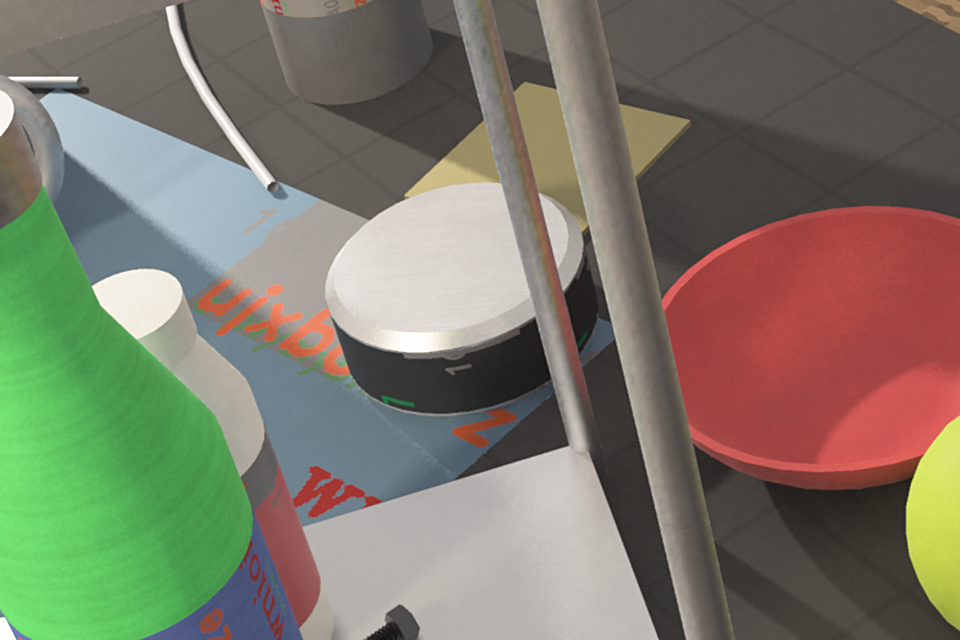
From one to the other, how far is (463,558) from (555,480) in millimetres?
38

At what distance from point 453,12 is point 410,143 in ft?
0.294

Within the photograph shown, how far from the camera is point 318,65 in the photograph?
0.876 meters

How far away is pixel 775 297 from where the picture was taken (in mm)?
717

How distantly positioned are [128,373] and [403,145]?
387 mm

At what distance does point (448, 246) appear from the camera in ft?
2.421

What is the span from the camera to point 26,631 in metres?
0.498

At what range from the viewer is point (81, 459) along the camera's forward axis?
471mm

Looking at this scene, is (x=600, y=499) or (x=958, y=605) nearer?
(x=958, y=605)

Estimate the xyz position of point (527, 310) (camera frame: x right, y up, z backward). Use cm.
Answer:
(1.5, 0.3, -70.7)

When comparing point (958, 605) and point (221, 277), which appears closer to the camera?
point (958, 605)

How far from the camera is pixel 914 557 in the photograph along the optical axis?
0.590 meters

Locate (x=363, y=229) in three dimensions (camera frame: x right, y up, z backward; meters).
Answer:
(-0.038, 0.030, -0.755)

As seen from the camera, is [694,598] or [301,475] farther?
[301,475]

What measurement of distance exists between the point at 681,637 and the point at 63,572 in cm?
21.4

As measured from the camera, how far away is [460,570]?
2.142 feet

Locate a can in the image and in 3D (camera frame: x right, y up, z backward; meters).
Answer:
[451,302], at (-0.009, 0.005, -0.715)

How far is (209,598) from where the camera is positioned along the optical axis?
0.496m
